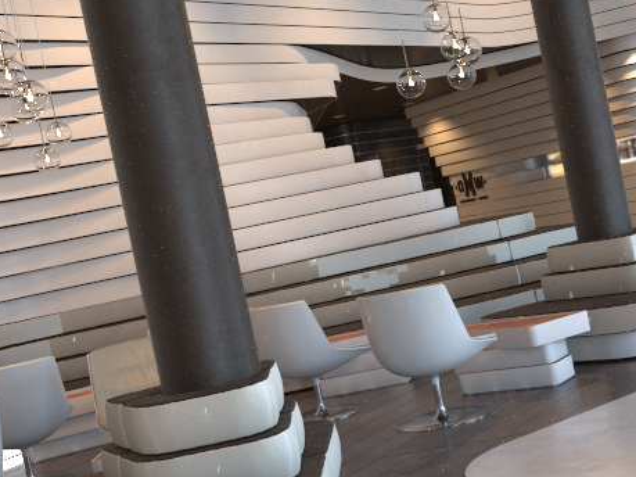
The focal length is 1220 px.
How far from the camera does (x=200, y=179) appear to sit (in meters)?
4.40

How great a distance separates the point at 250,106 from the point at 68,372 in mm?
2978

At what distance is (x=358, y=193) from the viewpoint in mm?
10362

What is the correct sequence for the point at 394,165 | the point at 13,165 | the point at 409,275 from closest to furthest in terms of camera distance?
the point at 13,165
the point at 409,275
the point at 394,165

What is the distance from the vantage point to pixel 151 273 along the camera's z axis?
440 centimetres

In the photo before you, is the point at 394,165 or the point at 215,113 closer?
the point at 215,113

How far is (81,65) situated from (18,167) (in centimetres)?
94

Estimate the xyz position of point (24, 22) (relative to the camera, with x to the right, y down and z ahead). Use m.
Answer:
(-2.10, -1.54, 8.78)

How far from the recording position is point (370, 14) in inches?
512

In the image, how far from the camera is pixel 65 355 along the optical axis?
9.39 m

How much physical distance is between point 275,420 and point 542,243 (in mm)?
6041

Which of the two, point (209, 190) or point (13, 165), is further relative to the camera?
point (13, 165)

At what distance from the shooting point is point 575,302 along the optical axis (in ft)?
25.7

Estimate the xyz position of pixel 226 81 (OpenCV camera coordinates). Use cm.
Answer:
(-80, -137, 1069)

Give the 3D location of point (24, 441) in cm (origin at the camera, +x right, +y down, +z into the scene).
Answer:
(-168, 116, 699)

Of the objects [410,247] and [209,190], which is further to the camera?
[410,247]

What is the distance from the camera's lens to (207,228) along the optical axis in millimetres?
4392

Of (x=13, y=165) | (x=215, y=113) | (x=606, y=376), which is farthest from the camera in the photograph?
(x=215, y=113)

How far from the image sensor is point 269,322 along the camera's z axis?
7415 mm

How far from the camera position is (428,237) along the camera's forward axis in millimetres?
9975

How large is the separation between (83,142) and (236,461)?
5.57 meters

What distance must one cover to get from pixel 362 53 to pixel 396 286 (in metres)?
4.50

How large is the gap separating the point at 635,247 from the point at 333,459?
371 cm
